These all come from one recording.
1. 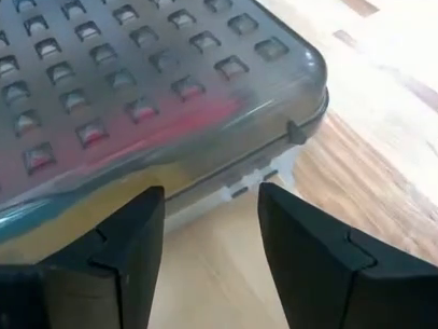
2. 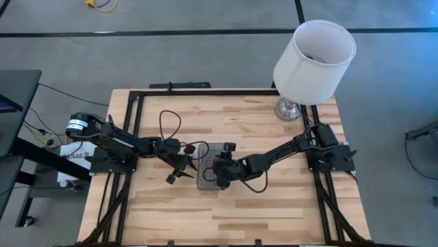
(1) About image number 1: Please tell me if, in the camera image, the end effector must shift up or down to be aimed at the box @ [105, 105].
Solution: up
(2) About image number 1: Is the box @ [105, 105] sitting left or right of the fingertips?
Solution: left
